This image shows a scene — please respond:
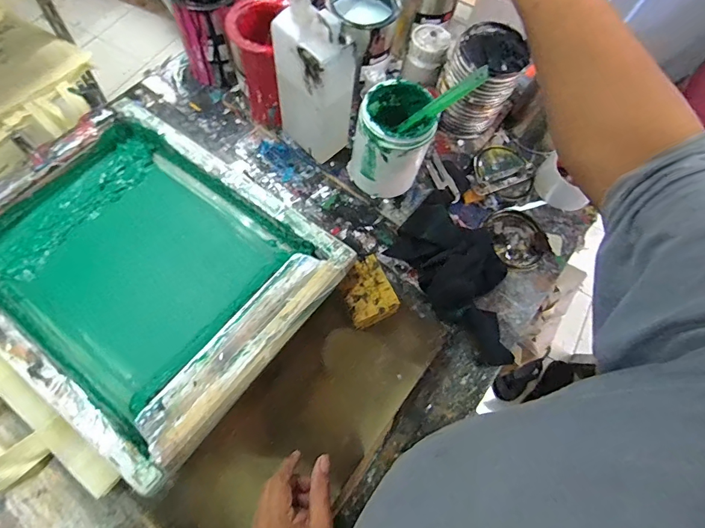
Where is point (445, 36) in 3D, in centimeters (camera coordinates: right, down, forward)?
(14.4, -35.6, 62.6)

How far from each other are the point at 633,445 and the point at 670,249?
0.145 meters

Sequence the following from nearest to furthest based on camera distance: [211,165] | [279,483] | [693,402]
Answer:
[693,402]
[279,483]
[211,165]

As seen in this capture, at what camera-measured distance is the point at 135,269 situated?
1.800 feet

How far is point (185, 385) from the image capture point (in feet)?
1.414

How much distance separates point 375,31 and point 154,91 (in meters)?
0.394

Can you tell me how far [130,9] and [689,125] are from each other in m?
2.216

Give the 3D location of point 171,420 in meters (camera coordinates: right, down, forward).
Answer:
(-0.190, 0.163, 0.405)

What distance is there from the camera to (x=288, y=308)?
44.3cm

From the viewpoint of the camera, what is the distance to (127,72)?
65.95 inches

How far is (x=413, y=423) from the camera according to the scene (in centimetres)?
51.3

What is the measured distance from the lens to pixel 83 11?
1.907 m

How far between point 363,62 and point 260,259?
335mm

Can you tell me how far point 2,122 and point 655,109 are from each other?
135.2 cm

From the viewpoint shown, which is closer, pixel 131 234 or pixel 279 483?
pixel 279 483

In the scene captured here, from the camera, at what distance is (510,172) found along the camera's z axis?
0.659m

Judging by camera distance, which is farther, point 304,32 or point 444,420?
point 444,420

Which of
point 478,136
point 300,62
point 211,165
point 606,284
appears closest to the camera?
point 606,284

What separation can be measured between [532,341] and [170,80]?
2.501 feet

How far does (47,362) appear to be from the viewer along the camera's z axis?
17.27 inches

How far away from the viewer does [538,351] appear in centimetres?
65.4

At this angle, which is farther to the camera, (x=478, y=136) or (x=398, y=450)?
(x=478, y=136)

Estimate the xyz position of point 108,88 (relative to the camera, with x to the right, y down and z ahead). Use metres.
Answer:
(-1.016, -0.731, 1.598)
